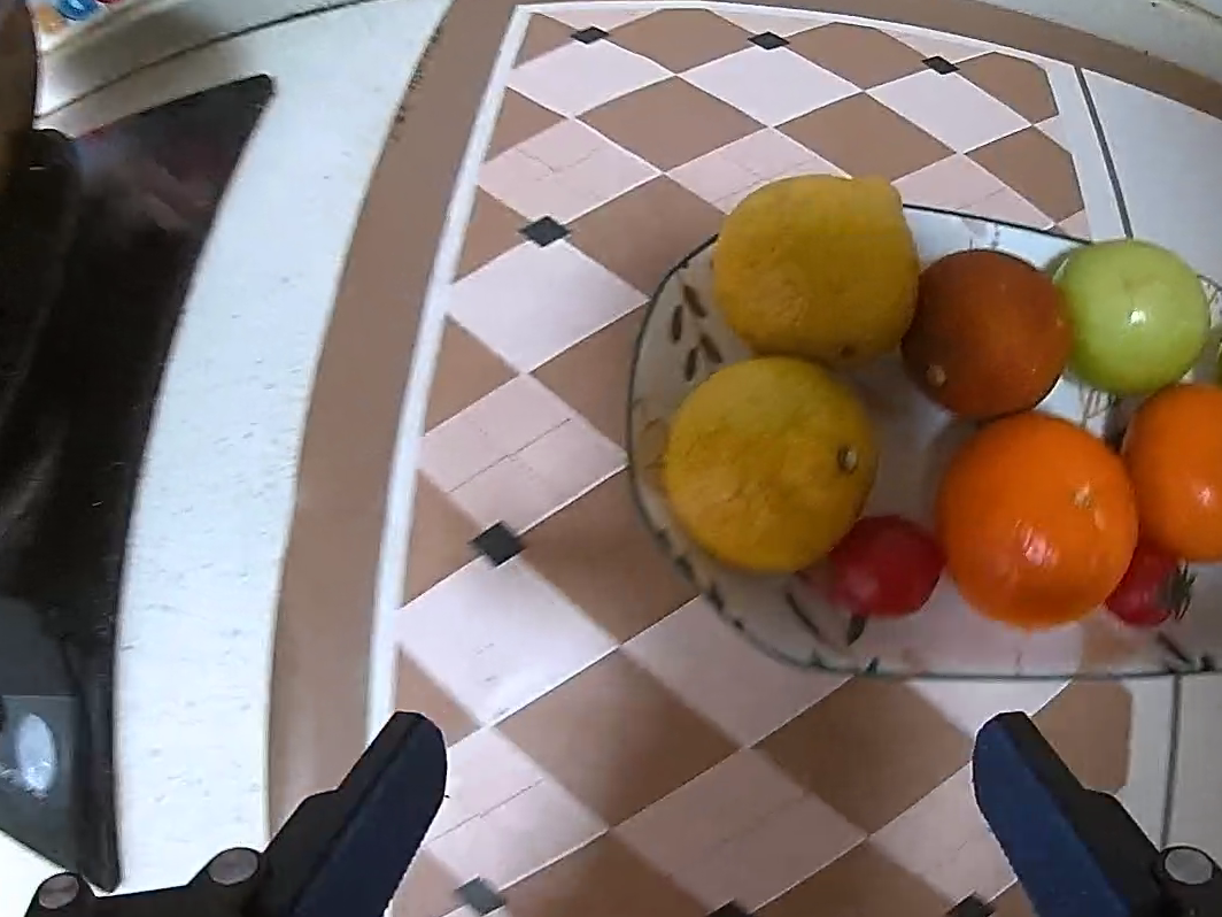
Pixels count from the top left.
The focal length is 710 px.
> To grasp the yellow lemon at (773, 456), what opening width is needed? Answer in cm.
Just about 5.7 centimetres.
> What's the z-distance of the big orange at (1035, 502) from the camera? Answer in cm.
Depth: 17.8 centimetres.
